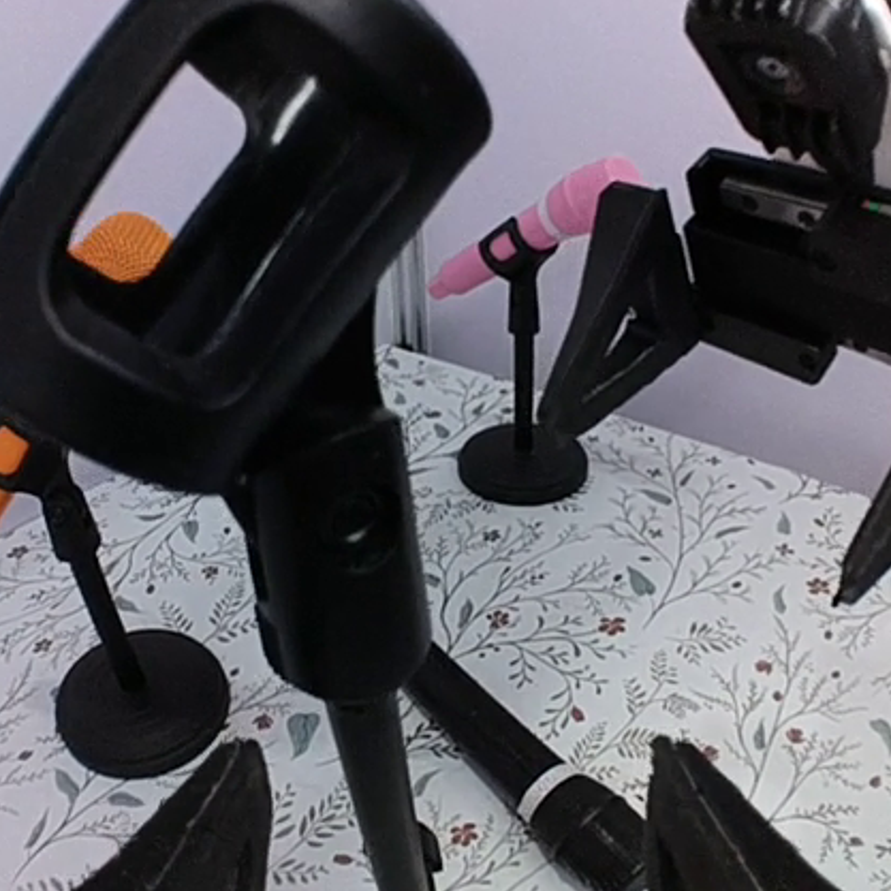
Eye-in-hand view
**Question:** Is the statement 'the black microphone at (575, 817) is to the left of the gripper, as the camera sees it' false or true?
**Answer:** False

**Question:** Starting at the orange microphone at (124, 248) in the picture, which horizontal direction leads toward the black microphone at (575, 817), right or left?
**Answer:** Right

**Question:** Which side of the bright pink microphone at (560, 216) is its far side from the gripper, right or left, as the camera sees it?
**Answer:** Right

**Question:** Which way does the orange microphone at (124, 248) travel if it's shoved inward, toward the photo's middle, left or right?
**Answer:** Right

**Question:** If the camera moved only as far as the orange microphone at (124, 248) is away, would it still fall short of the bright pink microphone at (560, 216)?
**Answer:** Yes

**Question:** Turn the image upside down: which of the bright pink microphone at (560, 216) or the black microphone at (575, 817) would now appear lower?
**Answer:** The bright pink microphone

